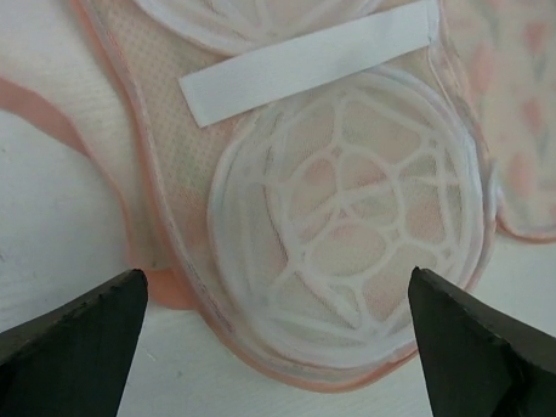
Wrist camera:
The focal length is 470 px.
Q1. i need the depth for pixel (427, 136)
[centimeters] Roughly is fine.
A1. 27 cm

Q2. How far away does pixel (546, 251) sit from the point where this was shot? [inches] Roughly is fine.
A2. 12 in

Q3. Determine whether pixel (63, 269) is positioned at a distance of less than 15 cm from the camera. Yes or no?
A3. no

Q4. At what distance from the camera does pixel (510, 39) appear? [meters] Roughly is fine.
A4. 0.28 m

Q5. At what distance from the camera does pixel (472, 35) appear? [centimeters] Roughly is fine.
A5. 27 cm

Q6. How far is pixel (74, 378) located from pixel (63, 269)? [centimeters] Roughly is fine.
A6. 12 cm

